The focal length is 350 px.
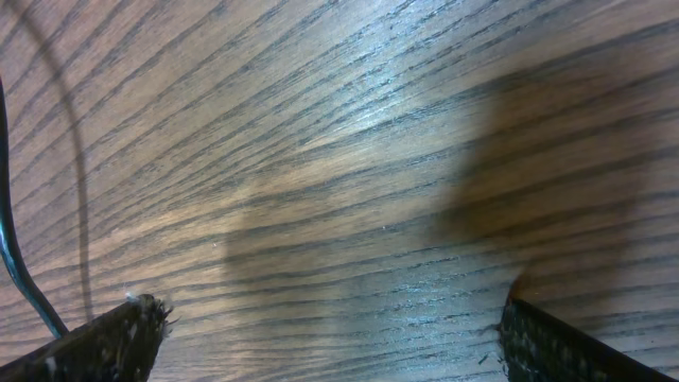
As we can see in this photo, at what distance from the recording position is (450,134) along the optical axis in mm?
87

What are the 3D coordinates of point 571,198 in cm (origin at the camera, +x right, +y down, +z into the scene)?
(5.7, 0.2, 8.3)

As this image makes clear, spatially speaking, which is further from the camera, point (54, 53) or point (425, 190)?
point (54, 53)

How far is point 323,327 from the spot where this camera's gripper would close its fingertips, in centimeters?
2.8

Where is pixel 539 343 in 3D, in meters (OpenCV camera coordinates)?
(0.048, 0.036, 0.080)

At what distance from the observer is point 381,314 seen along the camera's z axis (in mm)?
110

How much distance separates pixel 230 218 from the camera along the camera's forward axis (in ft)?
0.386

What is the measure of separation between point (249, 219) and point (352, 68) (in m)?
0.059

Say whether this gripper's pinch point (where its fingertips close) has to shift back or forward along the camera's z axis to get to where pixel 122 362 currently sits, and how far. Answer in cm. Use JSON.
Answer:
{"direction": "back", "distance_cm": 1.8}

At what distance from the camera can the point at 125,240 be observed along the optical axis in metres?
0.138

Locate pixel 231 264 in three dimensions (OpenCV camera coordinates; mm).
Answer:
(-38, 27, 124)

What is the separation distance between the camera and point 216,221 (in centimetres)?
12.0

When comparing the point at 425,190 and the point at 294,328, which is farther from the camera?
the point at 294,328

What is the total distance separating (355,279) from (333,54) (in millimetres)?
67

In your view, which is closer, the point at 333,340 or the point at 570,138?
the point at 570,138

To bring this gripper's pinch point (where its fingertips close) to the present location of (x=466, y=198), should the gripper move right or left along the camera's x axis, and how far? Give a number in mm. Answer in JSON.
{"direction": "right", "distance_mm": 34}

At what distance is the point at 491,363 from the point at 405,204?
0.182 feet

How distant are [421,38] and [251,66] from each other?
0.048 m

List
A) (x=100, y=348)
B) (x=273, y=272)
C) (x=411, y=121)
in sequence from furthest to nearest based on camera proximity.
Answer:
(x=273, y=272) → (x=411, y=121) → (x=100, y=348)

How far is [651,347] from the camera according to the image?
3.40 inches

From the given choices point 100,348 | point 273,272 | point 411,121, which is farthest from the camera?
point 273,272

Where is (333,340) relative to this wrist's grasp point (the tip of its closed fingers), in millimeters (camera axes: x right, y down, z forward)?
(-1, 17, 24)

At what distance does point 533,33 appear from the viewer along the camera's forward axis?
0.075 meters

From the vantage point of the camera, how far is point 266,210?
0.368ft

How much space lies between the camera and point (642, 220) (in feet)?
0.260

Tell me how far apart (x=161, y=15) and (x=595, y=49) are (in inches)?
4.53

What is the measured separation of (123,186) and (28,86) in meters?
0.053
